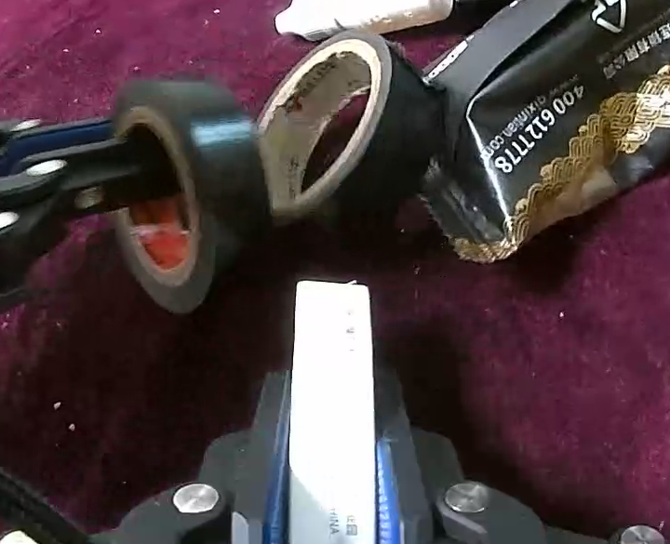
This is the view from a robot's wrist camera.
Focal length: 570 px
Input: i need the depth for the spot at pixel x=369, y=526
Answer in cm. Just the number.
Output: 8.8
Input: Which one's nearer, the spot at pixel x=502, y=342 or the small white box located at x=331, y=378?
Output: small white box located at x=331, y=378
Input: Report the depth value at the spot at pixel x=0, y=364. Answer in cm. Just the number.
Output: 18.6
